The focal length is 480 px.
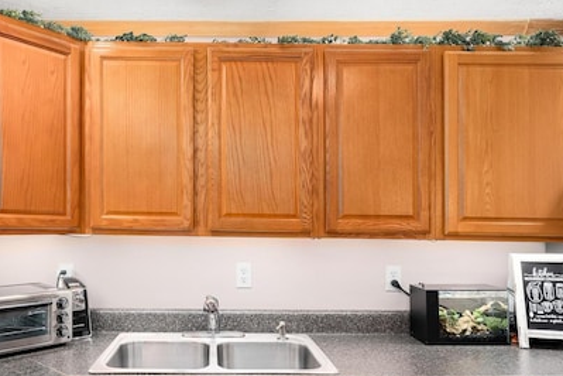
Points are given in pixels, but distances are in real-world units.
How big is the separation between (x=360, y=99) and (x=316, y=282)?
2.82 ft

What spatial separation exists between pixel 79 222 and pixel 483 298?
1720 mm

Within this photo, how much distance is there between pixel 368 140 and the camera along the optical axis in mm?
2027

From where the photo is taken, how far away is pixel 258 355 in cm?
209

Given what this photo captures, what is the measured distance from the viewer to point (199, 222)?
1950 mm

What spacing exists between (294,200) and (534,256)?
1036 mm

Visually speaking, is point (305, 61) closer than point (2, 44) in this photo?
No

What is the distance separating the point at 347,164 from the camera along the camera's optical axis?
2012 millimetres

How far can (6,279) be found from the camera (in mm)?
2130

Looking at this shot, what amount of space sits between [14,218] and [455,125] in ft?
5.74

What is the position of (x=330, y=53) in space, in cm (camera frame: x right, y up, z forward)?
(19, 54, 204)

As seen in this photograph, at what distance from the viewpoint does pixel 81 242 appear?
219 cm

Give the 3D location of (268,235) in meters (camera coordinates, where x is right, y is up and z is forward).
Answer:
(-0.06, -0.20, 1.98)

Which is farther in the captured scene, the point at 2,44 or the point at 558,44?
the point at 558,44

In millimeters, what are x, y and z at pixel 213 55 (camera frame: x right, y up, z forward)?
(-282, 535, 1989)

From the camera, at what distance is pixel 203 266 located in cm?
226

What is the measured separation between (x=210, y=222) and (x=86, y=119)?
0.66 metres

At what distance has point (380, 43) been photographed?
2.09 m

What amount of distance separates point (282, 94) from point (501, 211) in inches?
39.3

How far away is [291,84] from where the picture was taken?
2.02 m
